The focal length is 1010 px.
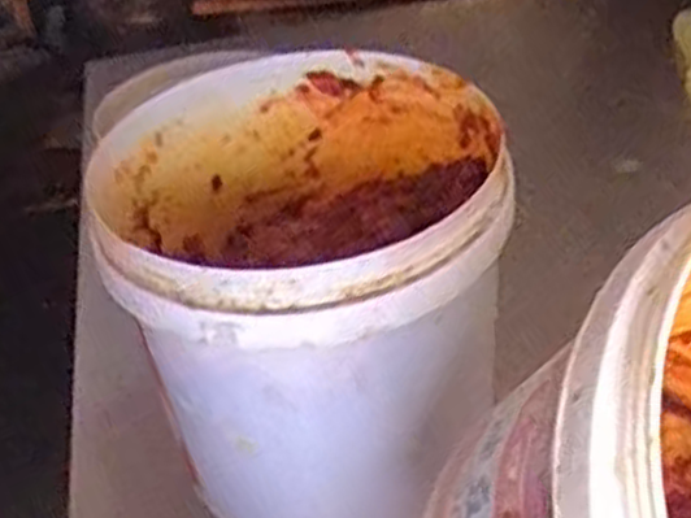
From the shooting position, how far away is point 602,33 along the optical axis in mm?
1650

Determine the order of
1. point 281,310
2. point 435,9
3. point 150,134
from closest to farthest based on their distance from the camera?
point 281,310
point 150,134
point 435,9

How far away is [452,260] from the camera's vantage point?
493 mm

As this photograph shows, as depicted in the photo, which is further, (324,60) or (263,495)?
(324,60)

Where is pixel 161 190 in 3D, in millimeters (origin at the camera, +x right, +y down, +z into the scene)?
(-118, -45, 651)

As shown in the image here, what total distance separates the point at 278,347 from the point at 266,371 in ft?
0.073

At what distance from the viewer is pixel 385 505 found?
577 mm

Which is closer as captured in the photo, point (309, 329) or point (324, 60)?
point (309, 329)

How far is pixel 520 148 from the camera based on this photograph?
1.754m

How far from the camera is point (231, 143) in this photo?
678 mm

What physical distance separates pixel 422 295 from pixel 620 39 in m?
1.292

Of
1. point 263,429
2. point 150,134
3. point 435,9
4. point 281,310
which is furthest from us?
point 435,9

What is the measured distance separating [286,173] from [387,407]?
22.4 cm

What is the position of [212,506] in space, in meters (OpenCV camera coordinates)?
(-0.080, 0.148, 0.618)

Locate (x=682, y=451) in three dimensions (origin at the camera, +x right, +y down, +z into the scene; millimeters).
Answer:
(170, 97, 511)

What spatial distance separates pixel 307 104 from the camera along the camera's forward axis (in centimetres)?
68.5

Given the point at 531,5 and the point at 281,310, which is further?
the point at 531,5

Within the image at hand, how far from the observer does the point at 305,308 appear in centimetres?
47.2

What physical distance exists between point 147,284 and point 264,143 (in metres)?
0.215

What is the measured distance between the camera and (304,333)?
481 mm

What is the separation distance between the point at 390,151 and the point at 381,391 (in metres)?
0.214

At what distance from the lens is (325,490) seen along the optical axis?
1.872ft

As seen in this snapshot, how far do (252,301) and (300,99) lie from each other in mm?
254
